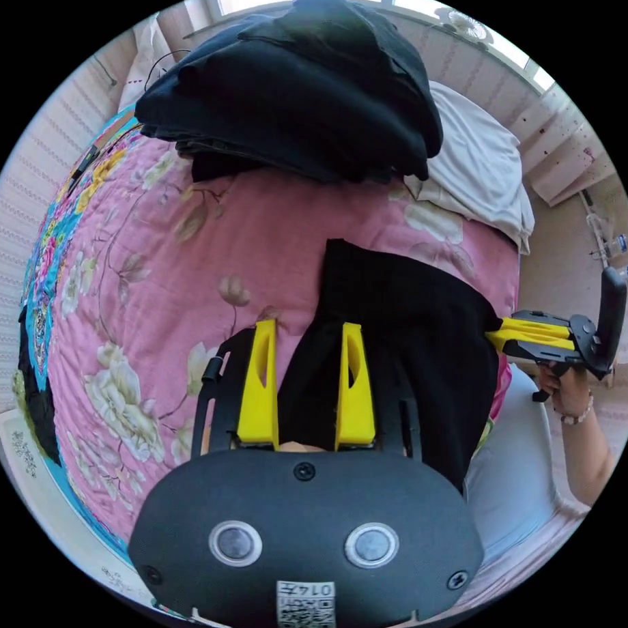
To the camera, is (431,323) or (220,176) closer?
(431,323)

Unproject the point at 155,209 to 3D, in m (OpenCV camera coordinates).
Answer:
(-0.240, -0.160, 0.206)

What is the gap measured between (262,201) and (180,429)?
11.33 inches

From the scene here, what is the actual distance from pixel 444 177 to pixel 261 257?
0.258 m

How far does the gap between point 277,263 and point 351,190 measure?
128mm

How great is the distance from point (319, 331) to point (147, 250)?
261 millimetres

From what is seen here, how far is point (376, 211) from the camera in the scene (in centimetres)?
19.6

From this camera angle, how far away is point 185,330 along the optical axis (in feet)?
0.600

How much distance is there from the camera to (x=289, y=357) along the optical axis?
176 millimetres

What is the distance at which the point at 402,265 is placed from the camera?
18.2cm

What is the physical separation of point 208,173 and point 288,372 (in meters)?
0.283

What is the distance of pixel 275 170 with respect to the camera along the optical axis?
20.9 cm

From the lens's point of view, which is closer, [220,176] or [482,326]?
[482,326]

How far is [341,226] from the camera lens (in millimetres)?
194

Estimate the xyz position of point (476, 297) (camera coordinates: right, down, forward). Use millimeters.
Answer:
(186, -20, 174)

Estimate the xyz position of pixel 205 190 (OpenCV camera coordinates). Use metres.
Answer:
(-0.150, -0.171, 0.209)

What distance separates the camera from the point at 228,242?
196mm

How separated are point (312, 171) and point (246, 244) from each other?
10.8 cm

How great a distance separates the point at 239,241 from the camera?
195 millimetres

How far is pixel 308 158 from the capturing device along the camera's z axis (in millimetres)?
162
